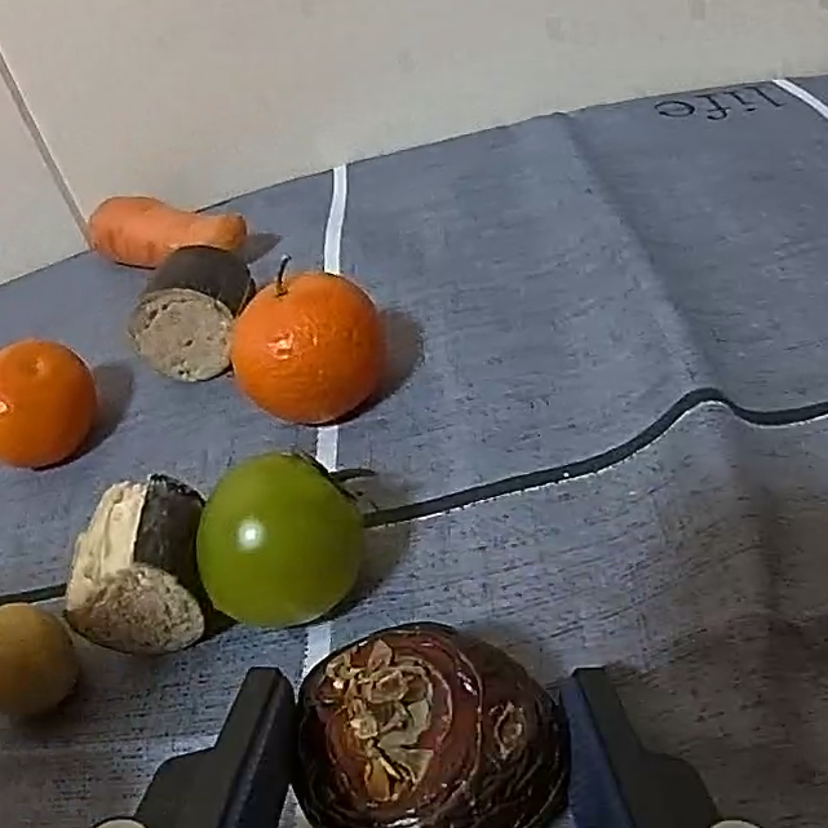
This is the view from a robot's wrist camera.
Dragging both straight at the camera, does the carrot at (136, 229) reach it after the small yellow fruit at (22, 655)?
Yes
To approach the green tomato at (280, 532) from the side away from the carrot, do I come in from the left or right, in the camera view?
Right
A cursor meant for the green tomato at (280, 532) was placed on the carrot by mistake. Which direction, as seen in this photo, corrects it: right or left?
Right
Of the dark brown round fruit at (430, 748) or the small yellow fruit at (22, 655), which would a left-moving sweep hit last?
The small yellow fruit
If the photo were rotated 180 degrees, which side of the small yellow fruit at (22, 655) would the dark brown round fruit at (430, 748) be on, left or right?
Left
